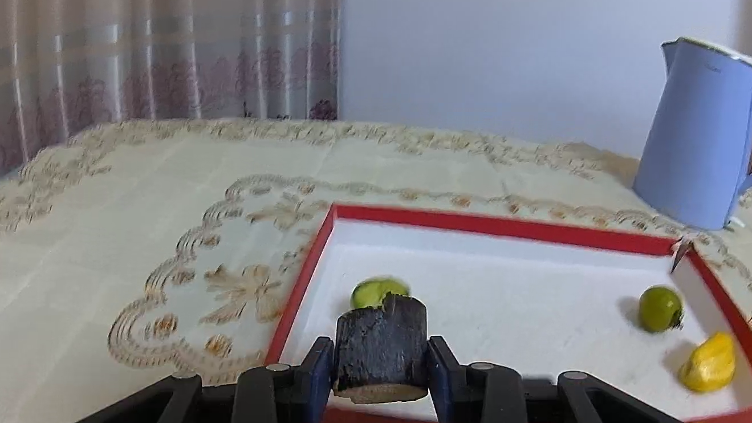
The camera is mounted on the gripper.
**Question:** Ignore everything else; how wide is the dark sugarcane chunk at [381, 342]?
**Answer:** Best guess: 2.9 centimetres.

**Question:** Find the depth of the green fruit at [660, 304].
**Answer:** 25.1 centimetres, roughly.

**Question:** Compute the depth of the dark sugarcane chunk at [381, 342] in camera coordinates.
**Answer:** It's about 13.1 centimetres away.

